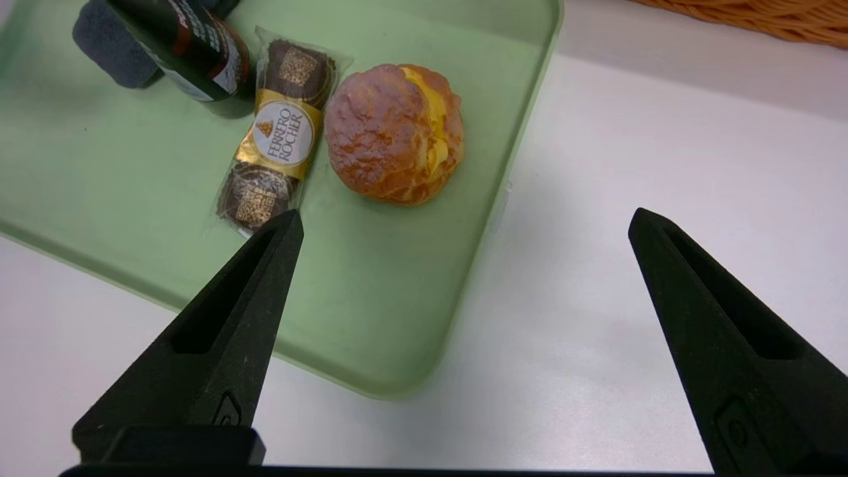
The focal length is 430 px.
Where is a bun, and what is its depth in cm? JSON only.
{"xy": [390, 133], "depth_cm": 20.5}
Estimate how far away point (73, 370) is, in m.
0.276
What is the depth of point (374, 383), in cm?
24.5
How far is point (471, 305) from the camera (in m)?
0.245
